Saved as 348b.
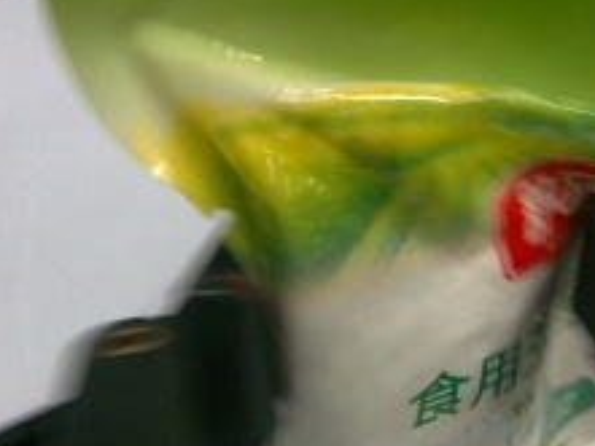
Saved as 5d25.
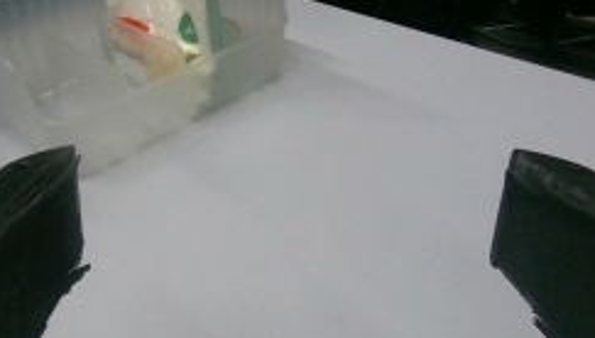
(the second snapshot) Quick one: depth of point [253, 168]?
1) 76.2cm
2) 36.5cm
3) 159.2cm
2) 36.5cm
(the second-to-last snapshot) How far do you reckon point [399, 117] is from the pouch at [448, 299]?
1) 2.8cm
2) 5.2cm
1) 2.8cm
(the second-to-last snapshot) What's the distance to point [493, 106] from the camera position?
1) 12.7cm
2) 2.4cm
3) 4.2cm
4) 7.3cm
4) 7.3cm
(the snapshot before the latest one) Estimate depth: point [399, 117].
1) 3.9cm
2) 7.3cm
2) 7.3cm
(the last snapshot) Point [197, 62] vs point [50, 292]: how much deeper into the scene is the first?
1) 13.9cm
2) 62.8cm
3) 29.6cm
3) 29.6cm
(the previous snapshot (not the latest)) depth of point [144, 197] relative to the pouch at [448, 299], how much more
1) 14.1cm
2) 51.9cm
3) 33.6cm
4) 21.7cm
4) 21.7cm
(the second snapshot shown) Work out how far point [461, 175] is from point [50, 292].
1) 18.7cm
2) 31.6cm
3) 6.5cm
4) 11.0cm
2) 31.6cm
